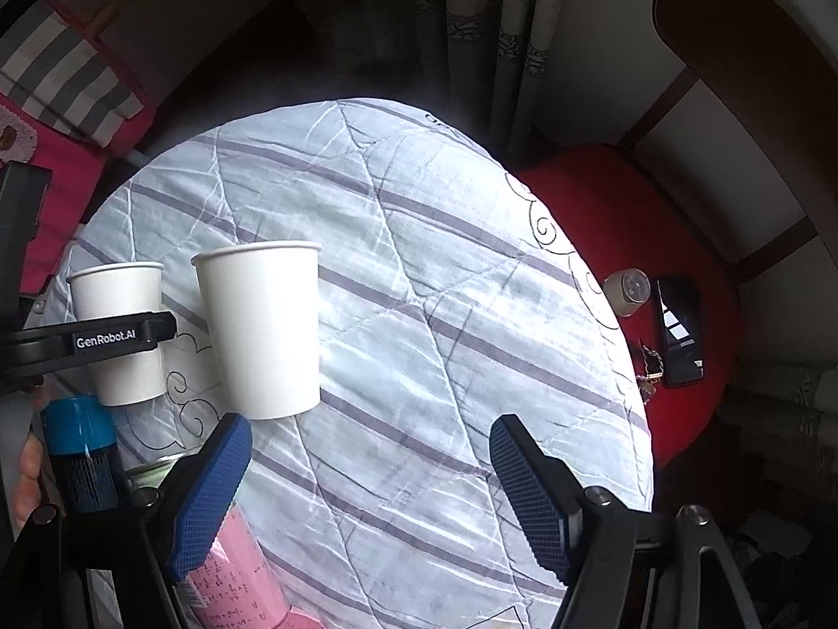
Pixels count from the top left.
Could you tell me how long the white paper cup seen at 259,289 is in the real world in inches?

3.4 inches

Not the length, the width: how wide is the white paper cup seen at 259,289 in inches?

2.2 inches

I want to know how far the blue tumbler is from the camera. Report lengths in inches.

8.6 inches

Camera distance of the phone in inches?

16.7 inches

